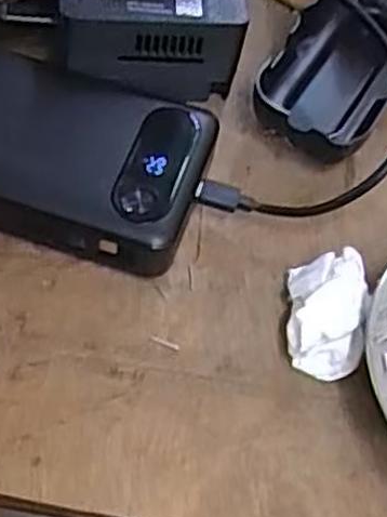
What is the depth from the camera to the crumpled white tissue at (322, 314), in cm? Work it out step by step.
Opposite edges: (328, 251), (328, 382)
Physical span across the line of sight ≈ 4.7 cm
Span in the image = 382 - 251 = 131 px
Focal length ≈ 810 px
Depth = focal length * physical span / span in the image = 810 * 4.7 / 131 = 29.1 cm
